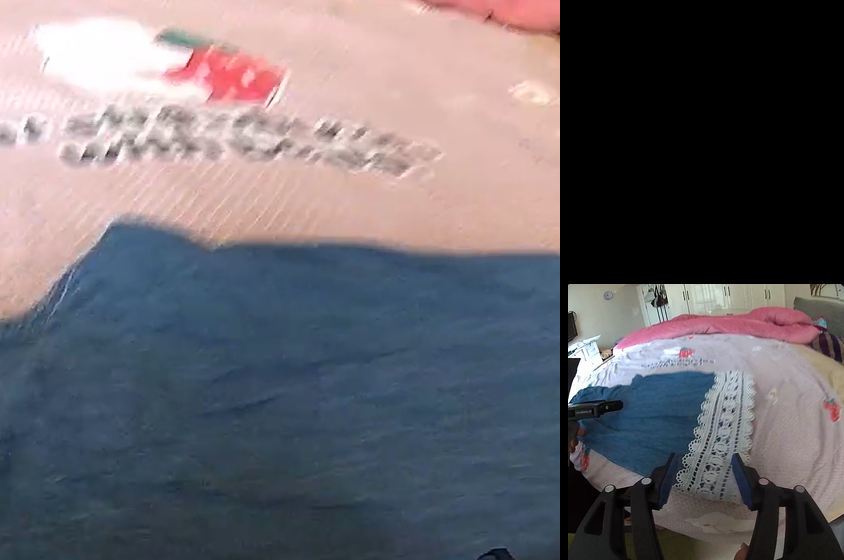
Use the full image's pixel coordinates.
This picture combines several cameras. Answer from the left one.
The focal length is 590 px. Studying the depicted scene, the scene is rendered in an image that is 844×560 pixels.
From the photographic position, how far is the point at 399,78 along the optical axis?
1.305 ft

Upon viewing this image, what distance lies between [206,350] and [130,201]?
0.097m

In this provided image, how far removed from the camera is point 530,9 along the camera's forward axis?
80.2 cm

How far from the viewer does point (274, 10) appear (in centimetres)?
46.1

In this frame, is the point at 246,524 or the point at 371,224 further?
the point at 371,224

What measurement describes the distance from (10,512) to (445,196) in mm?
237

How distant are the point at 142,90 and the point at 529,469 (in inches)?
10.46

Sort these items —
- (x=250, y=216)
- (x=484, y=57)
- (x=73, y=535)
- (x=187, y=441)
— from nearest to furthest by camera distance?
(x=73, y=535)
(x=187, y=441)
(x=250, y=216)
(x=484, y=57)

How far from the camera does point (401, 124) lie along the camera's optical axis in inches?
13.29

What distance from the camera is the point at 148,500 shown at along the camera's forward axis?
123mm

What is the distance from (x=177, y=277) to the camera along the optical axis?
0.163m

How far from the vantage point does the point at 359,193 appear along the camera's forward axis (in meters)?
0.265

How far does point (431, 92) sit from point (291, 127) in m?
0.142

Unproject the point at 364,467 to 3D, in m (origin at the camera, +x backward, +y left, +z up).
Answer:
(-0.135, -0.021, -0.044)

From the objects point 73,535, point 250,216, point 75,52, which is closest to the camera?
point 73,535

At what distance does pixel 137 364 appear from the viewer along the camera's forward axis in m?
0.150

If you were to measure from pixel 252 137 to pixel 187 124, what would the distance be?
0.032m

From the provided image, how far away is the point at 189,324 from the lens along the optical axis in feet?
0.526

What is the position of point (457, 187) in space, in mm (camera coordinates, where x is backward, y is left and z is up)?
(-293, -91, 50)

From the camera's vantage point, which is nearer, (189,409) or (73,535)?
(73,535)

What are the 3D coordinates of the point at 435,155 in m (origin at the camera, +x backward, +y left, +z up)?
(-0.315, -0.086, 0.071)

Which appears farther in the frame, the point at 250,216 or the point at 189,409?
the point at 250,216
